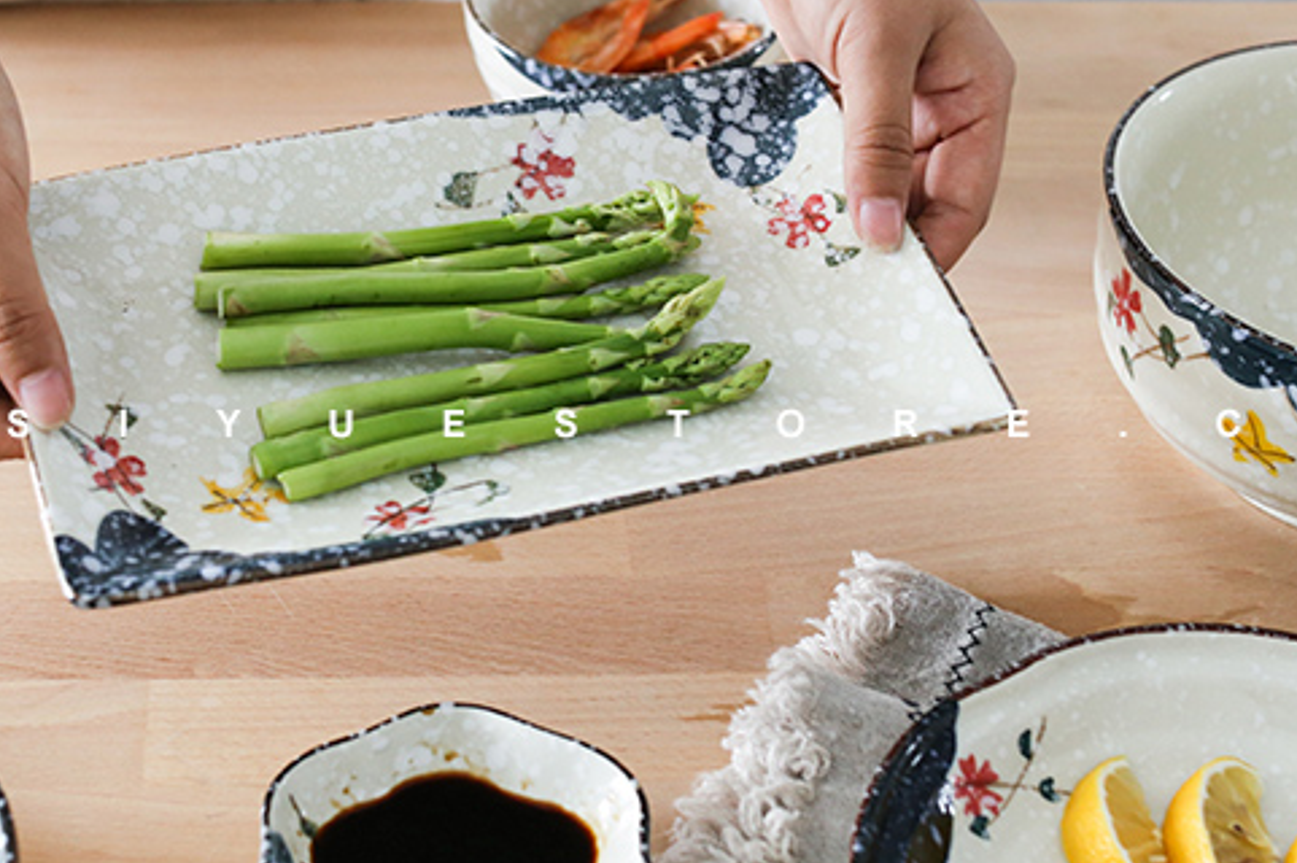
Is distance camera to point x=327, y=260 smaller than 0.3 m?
No.
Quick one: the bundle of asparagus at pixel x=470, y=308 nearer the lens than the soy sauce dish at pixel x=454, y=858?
No.
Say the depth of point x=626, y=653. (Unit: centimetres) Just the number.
75.4
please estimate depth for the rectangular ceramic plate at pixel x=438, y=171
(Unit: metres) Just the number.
0.821
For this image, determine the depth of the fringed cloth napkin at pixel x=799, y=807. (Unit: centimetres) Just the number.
69.0
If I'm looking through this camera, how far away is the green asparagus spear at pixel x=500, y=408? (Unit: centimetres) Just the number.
75.3
